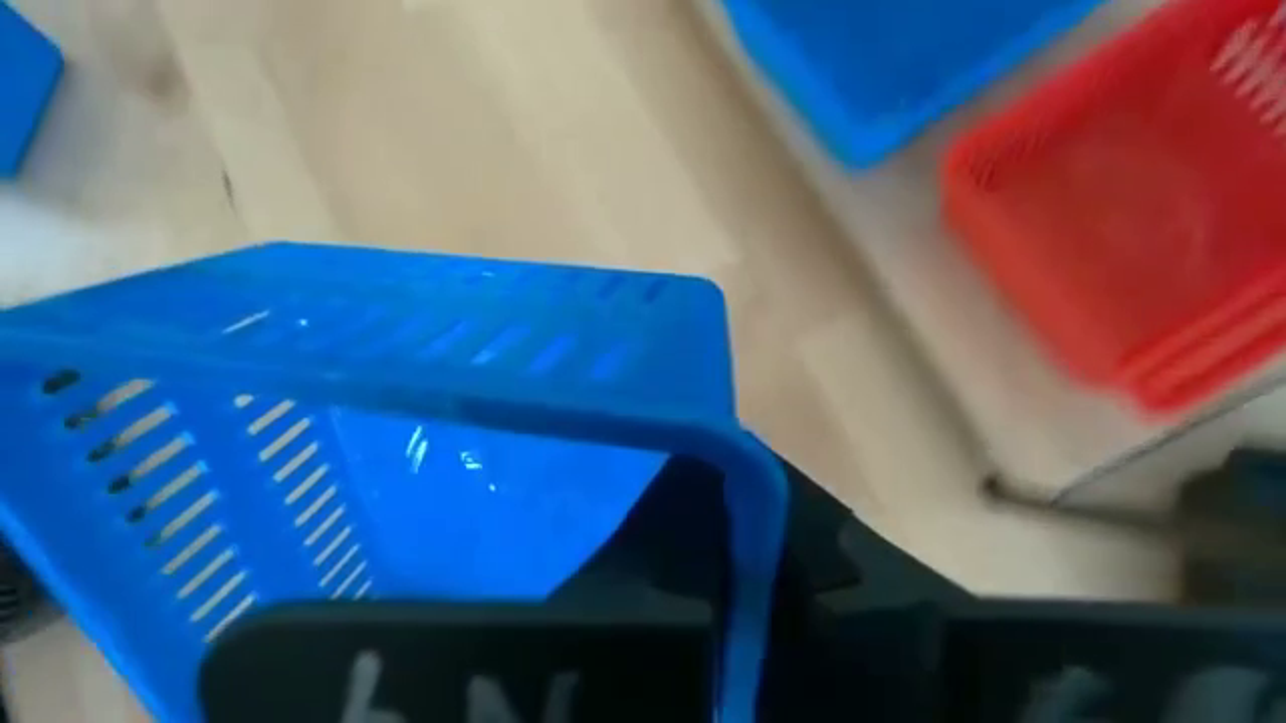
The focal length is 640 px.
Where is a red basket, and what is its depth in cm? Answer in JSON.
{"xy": [1118, 179], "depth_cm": 26.4}
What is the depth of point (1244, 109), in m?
0.261
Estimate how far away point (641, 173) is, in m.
0.337
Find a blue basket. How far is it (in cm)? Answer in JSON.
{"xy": [318, 420], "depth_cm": 16.1}
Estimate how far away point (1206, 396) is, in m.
0.233
